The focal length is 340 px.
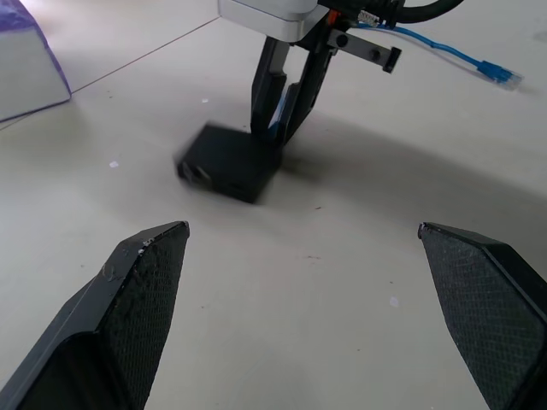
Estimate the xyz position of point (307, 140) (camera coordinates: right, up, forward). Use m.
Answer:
(0.023, 0.045, 0.228)

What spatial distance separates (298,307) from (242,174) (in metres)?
0.08

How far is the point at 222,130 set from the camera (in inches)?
8.63

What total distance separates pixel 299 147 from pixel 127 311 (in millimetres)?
176

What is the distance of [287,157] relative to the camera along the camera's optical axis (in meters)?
0.22

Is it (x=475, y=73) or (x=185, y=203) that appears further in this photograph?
(x=475, y=73)

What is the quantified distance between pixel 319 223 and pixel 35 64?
211 mm

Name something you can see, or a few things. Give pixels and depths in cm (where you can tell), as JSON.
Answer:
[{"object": "cable", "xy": [444, 49]}, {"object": "box", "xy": [229, 160], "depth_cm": 20.2}, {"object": "plug", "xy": [498, 73], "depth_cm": 29.2}]

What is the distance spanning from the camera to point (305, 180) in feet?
0.67

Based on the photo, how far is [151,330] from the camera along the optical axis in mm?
69

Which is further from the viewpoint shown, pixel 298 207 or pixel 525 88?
pixel 525 88

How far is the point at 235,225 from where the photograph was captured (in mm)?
181

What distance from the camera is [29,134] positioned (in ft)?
0.75

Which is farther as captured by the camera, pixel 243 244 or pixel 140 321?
pixel 243 244

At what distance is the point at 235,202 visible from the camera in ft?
0.63

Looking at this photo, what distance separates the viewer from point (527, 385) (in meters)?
0.06

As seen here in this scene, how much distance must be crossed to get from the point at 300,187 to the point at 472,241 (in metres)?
0.13

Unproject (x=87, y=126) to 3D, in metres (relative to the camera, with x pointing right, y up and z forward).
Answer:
(-0.131, 0.057, 0.233)
